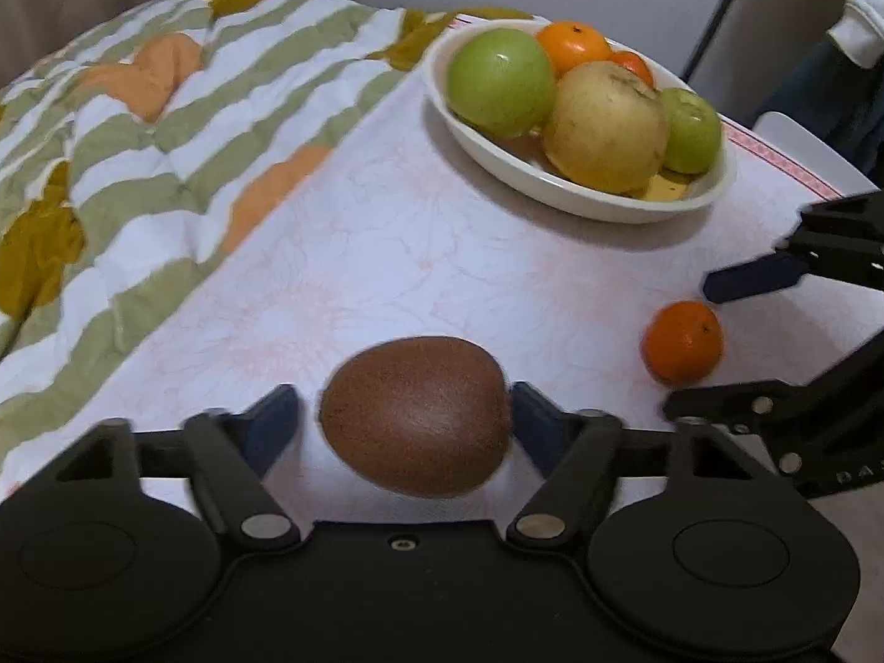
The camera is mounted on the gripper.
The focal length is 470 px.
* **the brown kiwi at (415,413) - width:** 0.06 meters
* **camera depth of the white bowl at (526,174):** 0.20 meters
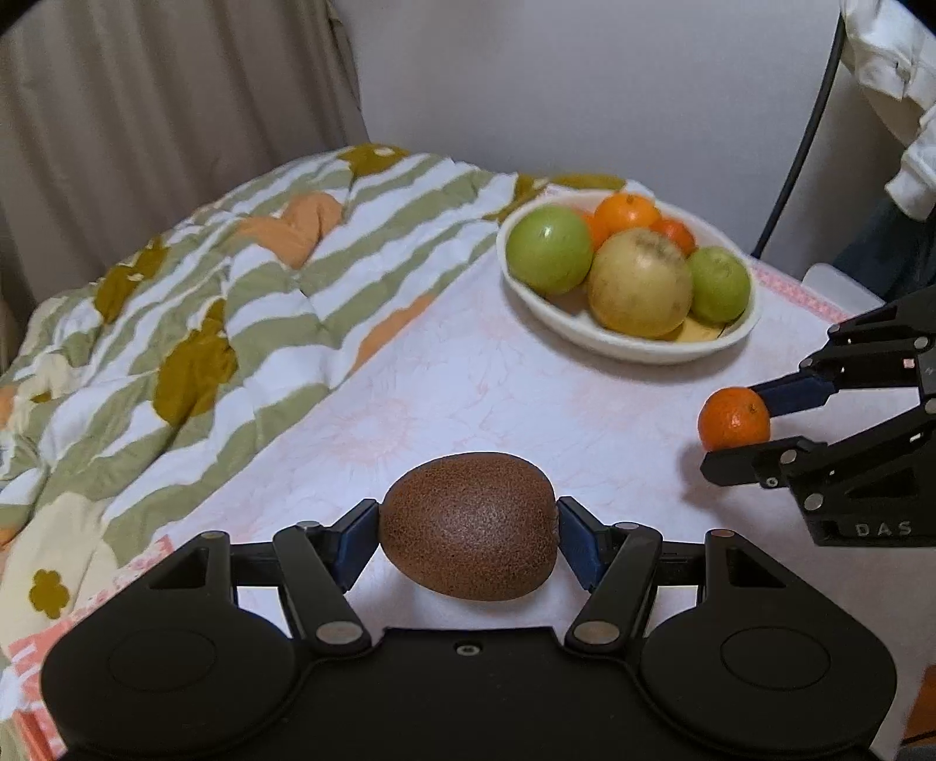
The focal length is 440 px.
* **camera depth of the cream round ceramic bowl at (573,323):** 0.24 meters
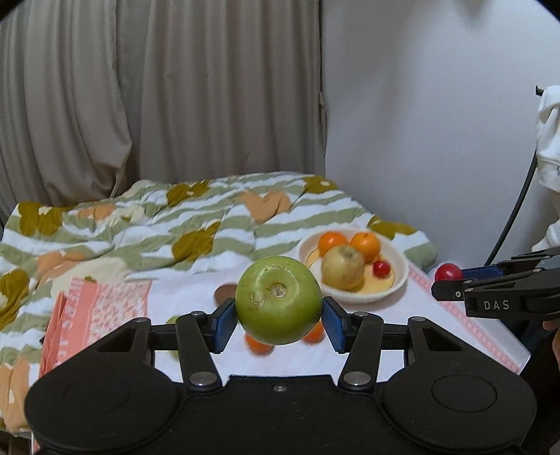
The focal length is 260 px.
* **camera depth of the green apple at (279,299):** 0.13 meters
